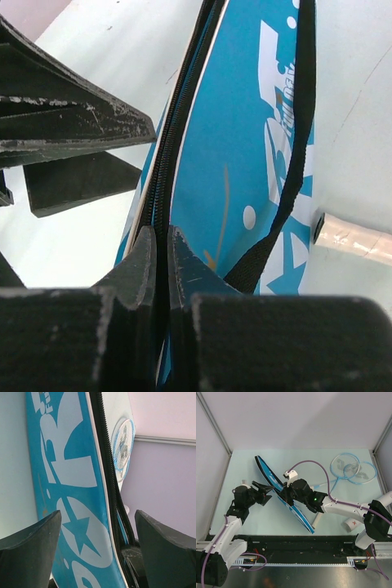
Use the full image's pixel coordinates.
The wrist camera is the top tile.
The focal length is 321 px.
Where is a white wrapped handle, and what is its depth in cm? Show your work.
Pixel: (367, 240)
Endpoints: (367, 258), (375, 231)
Size in the image = sqrt((375 - 367)**2 + (258 - 231)**2) = 28 px
True size ~ 2.4 cm
Depth = focal length * true size / size in the image = 321 * 2.4 / 28 = 27.5 cm
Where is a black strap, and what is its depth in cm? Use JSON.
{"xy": [293, 163], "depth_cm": 30.5}
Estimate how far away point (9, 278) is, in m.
0.40
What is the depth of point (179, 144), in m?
0.14
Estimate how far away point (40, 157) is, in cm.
13.8
